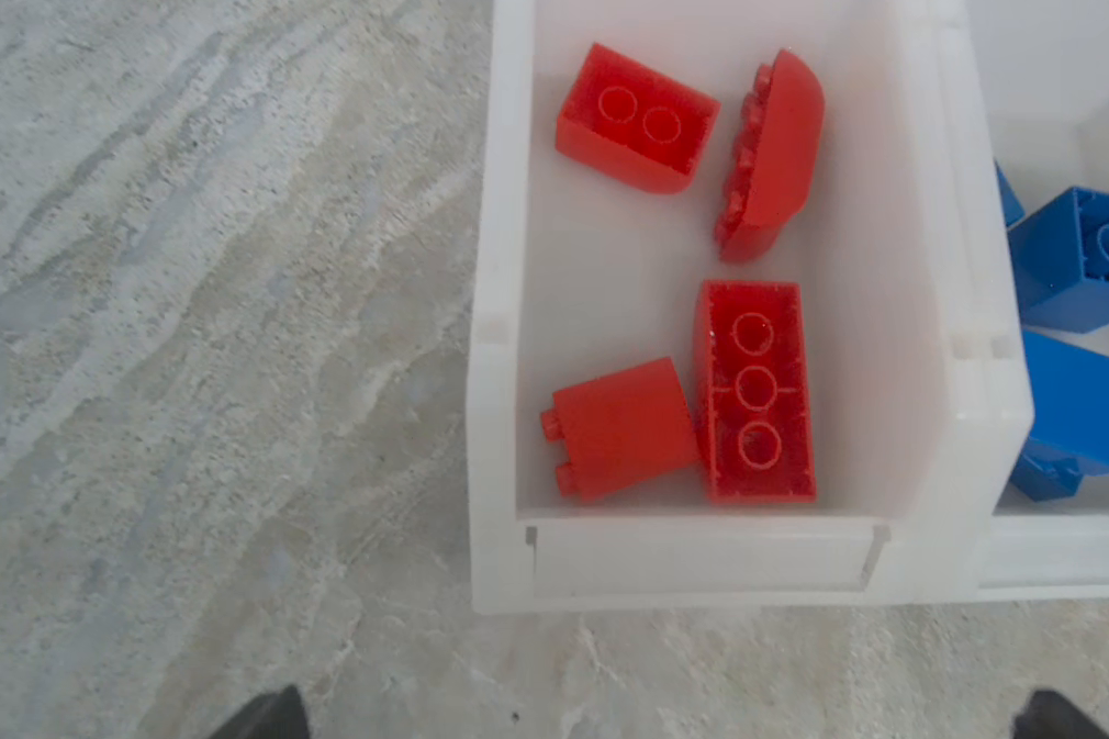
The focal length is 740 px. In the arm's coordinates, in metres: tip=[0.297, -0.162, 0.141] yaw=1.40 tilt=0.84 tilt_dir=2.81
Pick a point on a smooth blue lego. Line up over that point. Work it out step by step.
Smooth blue lego: pixel (1081, 440)
Where the gripper would land: (585, 650)
Offset right in the image ≈ 0.137 m
Offset up in the image ≈ 0.052 m
Image right, in the arm's axes = (cos(yaw), sin(yaw)) = (cos(1.40), sin(1.40)) = (0.170, 0.985)
Image up, in the arm's axes = (-sin(yaw), cos(yaw)) = (-0.985, 0.170)
Move = offset right × image right + offset up × image up = 0.137 × (0.170, 0.985) + 0.052 × (-0.985, 0.170) = (-0.028, 0.144) m
Target = tip + move = (0.297, -0.162) + (-0.028, 0.144) = (0.269, -0.018) m
Distance to move = √((-0.028)² + 0.144²) = 0.147 m
Lined up already (within 0.02 m)? 0.147 ≥ 0.02, so no
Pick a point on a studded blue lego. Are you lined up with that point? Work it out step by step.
Studded blue lego: pixel (1087, 244)
Where the gripper would land: (585, 650)
Offset right in the image ≈ 0.157 m
Offset up in the image ≈ 0.113 m
Image right, in the arm's axes = (cos(yaw), sin(yaw)) = (cos(1.40), sin(1.40)) = (0.170, 0.985)
Image up, in the arm's axes = (-sin(yaw), cos(yaw)) = (-0.985, 0.170)
Move = offset right × image right + offset up × image up = 0.157 × (0.170, 0.985) + 0.113 × (-0.985, 0.170) = (-0.085, 0.174) m
Target = tip + move = (0.297, -0.162) + (-0.085, 0.174) = (0.212, 0.012) m
Distance to move = √((-0.085)² + 0.174²) = 0.194 m
Lined up (within 0.02 m)? 0.194 ≥ 0.02, so no
